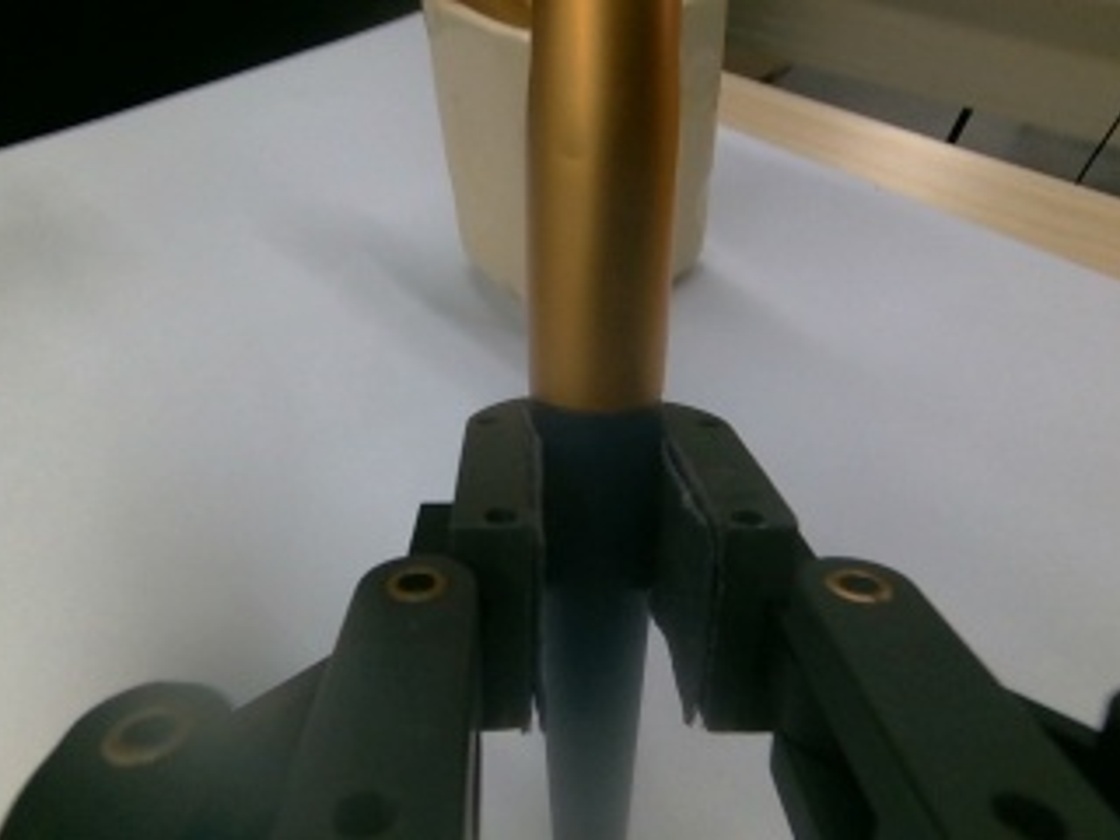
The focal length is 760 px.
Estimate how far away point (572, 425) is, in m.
0.082
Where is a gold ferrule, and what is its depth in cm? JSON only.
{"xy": [603, 43], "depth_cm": 6.9}
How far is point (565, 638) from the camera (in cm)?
9.1
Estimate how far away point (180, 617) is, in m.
0.216
